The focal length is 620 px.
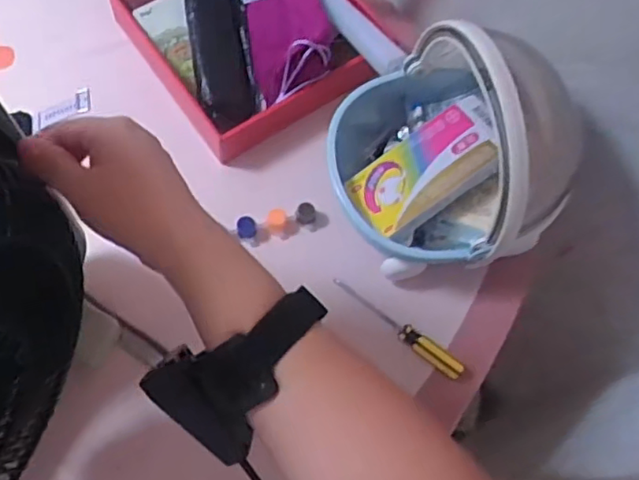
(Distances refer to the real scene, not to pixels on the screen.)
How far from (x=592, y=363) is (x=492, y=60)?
0.698 metres

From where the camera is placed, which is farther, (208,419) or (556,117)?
(556,117)

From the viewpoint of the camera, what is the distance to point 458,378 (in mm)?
544

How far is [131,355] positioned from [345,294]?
20.1 cm

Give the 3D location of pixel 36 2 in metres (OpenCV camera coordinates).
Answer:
(-0.311, -0.260, 0.676)

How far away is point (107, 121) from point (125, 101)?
0.300 meters

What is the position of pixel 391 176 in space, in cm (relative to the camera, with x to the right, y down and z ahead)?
(6.3, -5.6, 55.8)

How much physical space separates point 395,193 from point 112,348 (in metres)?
0.284

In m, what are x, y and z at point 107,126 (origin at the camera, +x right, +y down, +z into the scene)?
(-0.117, -0.063, 0.340)

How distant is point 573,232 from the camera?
2.831 ft

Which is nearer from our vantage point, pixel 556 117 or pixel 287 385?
pixel 287 385

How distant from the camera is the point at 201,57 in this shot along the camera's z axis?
619 millimetres

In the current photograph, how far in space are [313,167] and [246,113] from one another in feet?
0.286

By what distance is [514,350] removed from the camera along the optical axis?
1.165 meters

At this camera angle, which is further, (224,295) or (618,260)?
(618,260)

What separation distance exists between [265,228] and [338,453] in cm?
31.8

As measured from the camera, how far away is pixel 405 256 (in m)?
0.537

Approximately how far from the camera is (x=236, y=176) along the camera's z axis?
24.54 inches

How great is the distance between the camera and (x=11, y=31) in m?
0.657

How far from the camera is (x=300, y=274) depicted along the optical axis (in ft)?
1.945

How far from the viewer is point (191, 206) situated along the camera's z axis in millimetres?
334

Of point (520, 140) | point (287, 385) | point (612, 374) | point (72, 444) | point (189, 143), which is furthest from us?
point (612, 374)

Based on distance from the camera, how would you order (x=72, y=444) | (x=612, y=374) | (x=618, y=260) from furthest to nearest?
(x=612, y=374) → (x=618, y=260) → (x=72, y=444)
